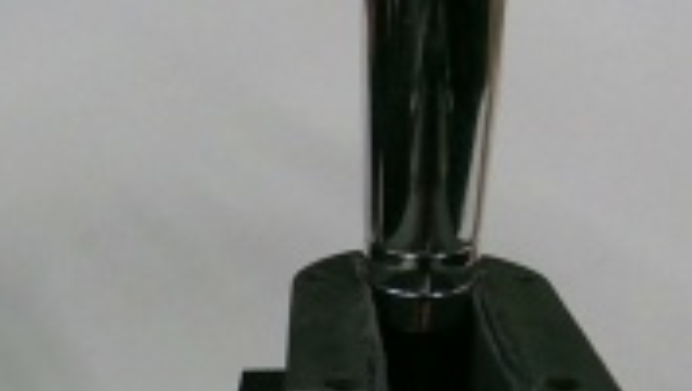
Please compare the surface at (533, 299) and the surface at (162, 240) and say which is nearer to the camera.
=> The surface at (533, 299).
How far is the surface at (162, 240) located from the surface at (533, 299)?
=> About 241 mm, straight-line.
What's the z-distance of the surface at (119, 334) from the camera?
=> The surface at (119, 334) sits about 271 mm away.
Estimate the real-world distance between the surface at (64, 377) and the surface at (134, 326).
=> That's roughly 28 mm.
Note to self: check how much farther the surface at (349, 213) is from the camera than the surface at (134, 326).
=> About 46 mm further away.
